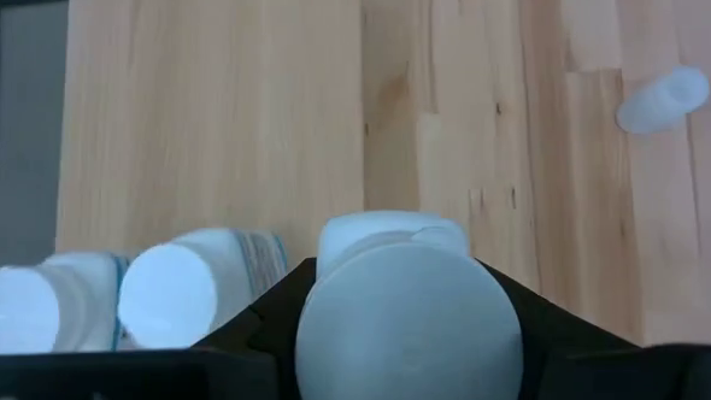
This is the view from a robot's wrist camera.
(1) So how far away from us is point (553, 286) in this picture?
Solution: Roughly 0.326 m.
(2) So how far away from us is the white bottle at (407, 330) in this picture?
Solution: Roughly 0.069 m.
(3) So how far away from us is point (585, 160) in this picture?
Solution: Roughly 0.333 m.
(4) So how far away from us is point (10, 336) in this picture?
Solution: Roughly 0.146 m.
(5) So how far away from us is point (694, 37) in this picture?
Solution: Roughly 0.330 m.
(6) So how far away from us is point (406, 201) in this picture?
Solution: Roughly 0.355 m.
